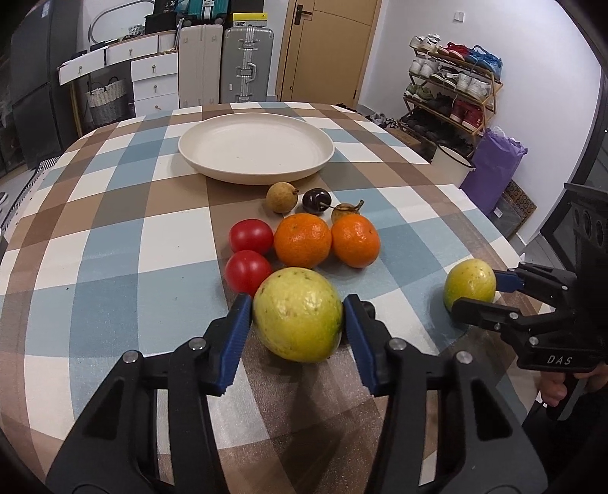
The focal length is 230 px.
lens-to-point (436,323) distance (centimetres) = 18.4
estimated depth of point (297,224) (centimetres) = 18.8
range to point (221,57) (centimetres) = 128.6
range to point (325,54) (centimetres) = 202.0
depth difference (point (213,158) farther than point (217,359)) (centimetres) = 25.1
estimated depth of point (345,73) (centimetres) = 228.5
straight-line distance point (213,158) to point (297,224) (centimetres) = 21.2
